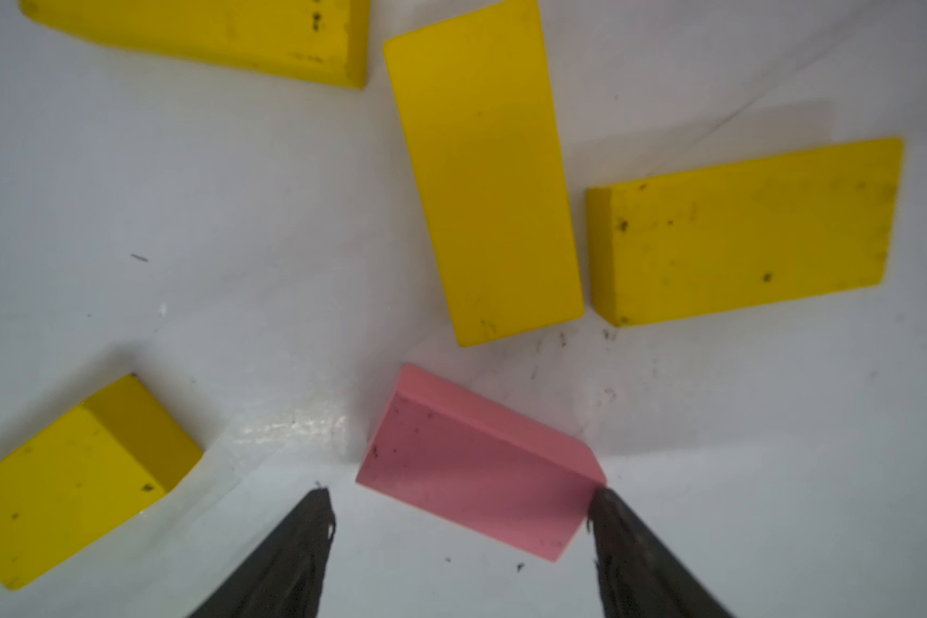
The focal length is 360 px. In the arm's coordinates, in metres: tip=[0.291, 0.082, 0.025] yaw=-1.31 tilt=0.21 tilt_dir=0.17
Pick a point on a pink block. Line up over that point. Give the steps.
Pink block: pixel (539, 468)
Going straight down, the gripper lands at: (458, 471)
Error right in the picture ≈ 0.020 m
Error up in the picture ≈ 0.014 m
Picture right, in the arm's axes = (cos(yaw), sin(yaw)) = (cos(-1.31), sin(-1.31)) = (0.258, -0.966)
Picture up, in the arm's axes = (-sin(yaw), cos(yaw)) = (0.966, 0.258)
Move = error right × picture right + error up × picture up = 0.020 × (0.258, -0.966) + 0.014 × (0.966, 0.258) = (0.019, -0.016) m
Target = tip + move = (0.291, 0.082) + (0.019, -0.016) = (0.310, 0.066) m
Length of the move = √(0.019² + (-0.016)²) = 0.025 m
Lined up before moving (within 0.02 m)? 0.025 ≥ 0.02, so no
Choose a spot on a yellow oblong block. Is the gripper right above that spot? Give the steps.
Yellow oblong block: pixel (761, 231)
Going straight down, the gripper lands at: (458, 471)
Error right in the picture ≈ 0.066 m
Error up in the picture ≈ 0.069 m
Picture right, in the arm's axes = (cos(yaw), sin(yaw)) = (cos(-1.31), sin(-1.31)) = (0.258, -0.966)
Picture up, in the arm's axes = (-sin(yaw), cos(yaw)) = (0.966, 0.258)
Move = error right × picture right + error up × picture up = 0.066 × (0.258, -0.966) + 0.069 × (0.966, 0.258) = (0.084, -0.046) m
Target = tip + move = (0.291, 0.082) + (0.084, -0.046) = (0.375, 0.036) m
Length of the move = √(0.084² + (-0.046)²) = 0.096 m
Lined up (within 0.02 m)? 0.096 ≥ 0.02, so no
